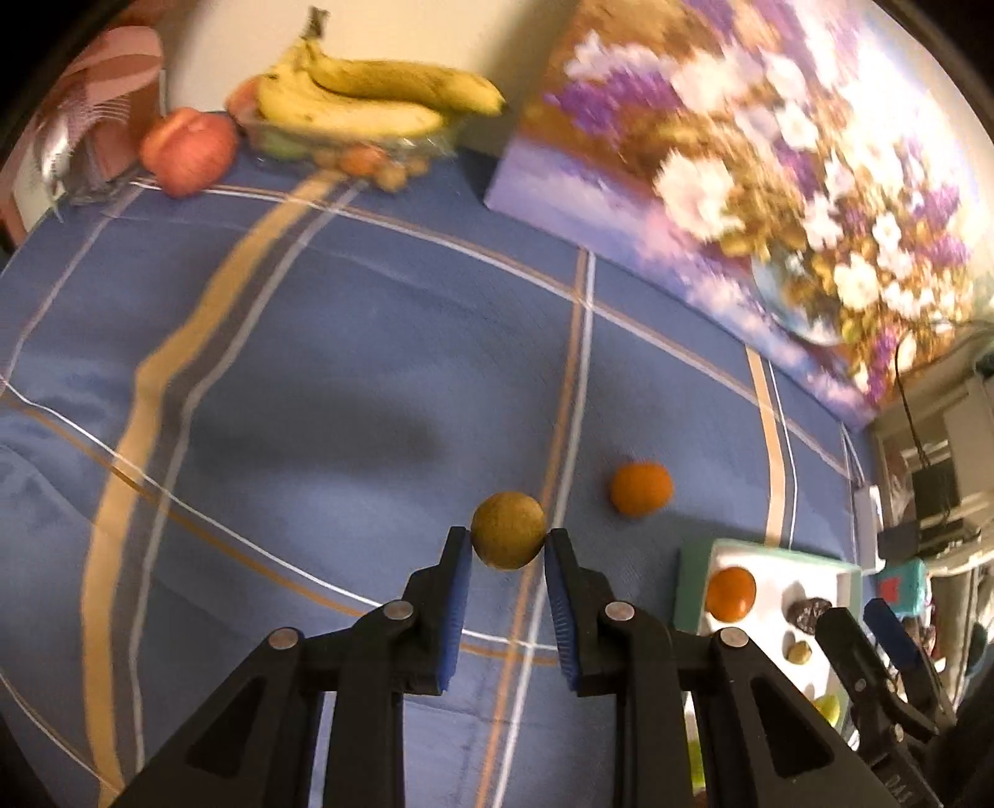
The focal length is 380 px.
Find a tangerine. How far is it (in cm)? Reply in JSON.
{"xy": [730, 598], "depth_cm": 18.8}
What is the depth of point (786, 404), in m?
0.323
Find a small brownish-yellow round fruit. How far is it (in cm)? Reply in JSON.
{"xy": [509, 520], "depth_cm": 11.7}
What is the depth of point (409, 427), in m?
0.188
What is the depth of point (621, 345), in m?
0.255
